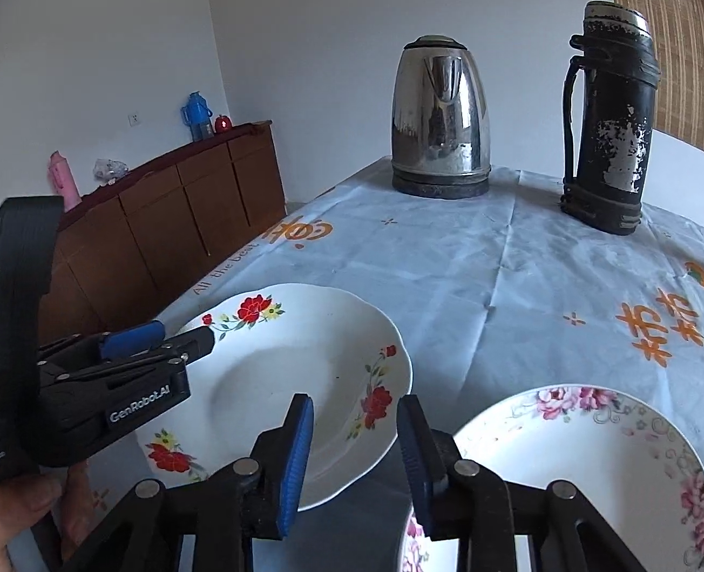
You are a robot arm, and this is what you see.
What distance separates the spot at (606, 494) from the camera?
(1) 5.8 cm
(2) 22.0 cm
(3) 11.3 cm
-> 3
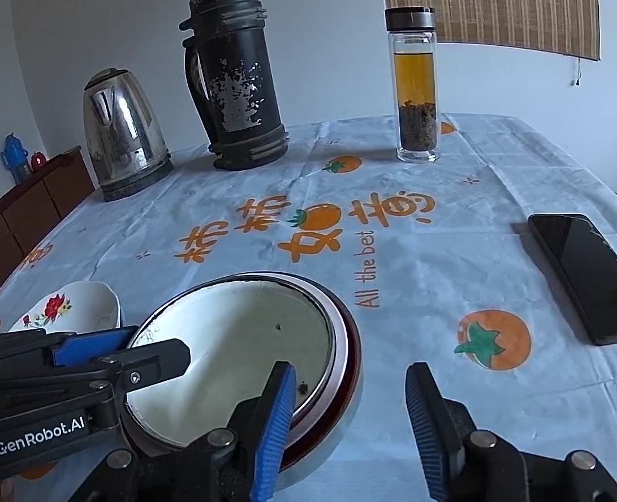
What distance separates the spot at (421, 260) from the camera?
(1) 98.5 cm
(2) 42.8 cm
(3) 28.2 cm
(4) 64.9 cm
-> 3
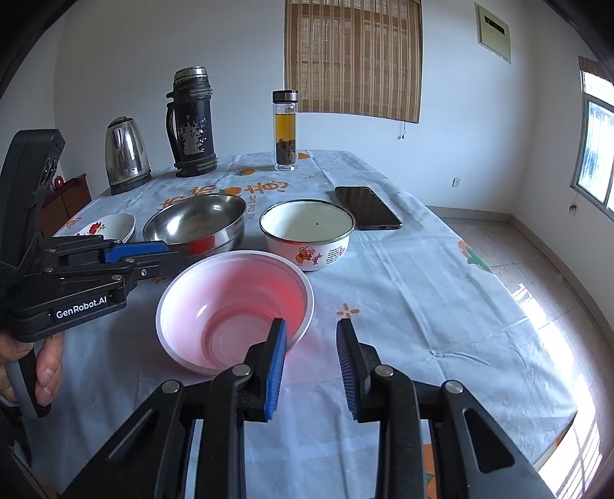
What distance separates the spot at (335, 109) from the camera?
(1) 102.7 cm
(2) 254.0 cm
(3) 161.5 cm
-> 3
